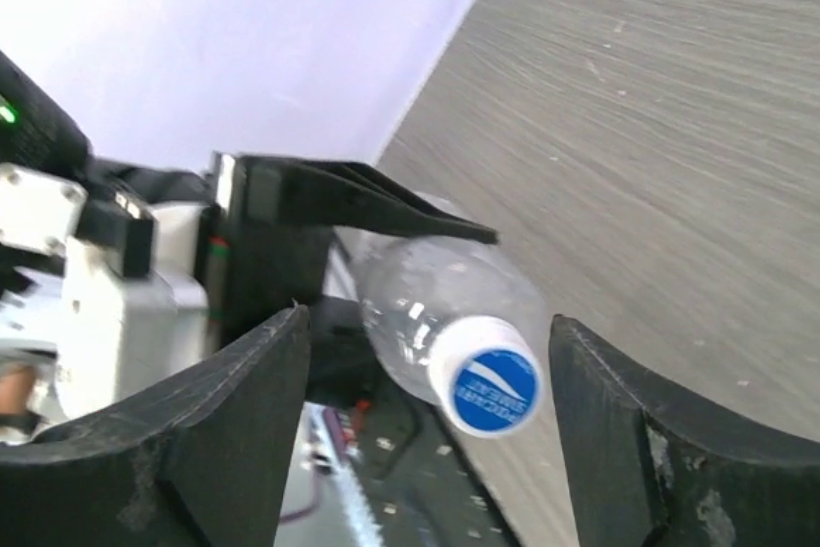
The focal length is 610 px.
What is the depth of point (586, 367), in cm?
11.0
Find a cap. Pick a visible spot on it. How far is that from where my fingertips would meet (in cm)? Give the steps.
Where the fingertips would meet: pixel (426, 326), depth ≈ 14.9 cm
Cap: pixel (482, 364), depth ≈ 16.7 cm
Ahead = object depth - fingertip depth = 16.7 - 14.9 = 1.8 cm
Right of the fingertips ≈ 1.5 cm
Down from the fingertips ≈ 1.3 cm
Distance = sqrt(ahead^2 + right^2 + down^2) = sqrt(1.8^2 + 1.5^2 + 1.3^2) = 2.7 cm
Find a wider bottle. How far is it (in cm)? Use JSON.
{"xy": [416, 284], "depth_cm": 21.6}
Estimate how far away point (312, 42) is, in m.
0.708
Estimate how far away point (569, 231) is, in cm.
46.1
